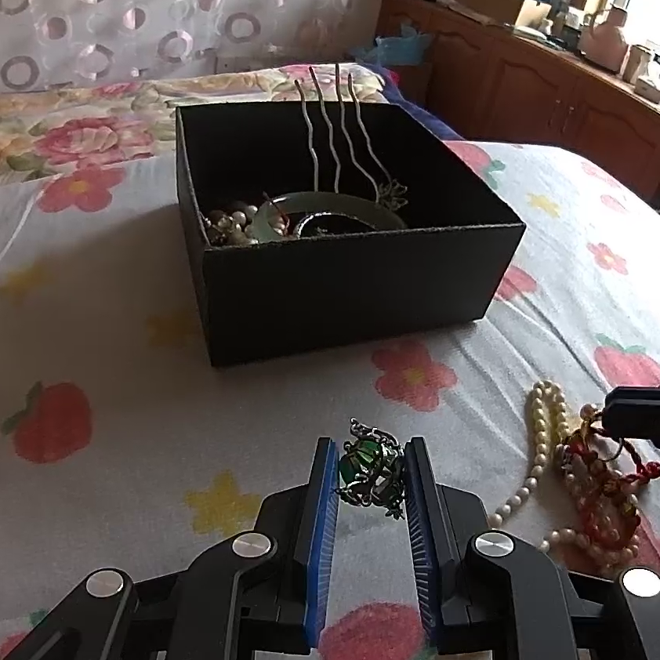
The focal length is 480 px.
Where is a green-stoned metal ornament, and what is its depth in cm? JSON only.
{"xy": [370, 470], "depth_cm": 12.0}
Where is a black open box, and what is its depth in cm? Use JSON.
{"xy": [350, 278], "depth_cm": 16.8}
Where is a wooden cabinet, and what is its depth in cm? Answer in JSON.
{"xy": [563, 80], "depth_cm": 128.6}
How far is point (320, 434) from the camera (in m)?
0.17
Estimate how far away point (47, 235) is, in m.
0.21
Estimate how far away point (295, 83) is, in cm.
116.8
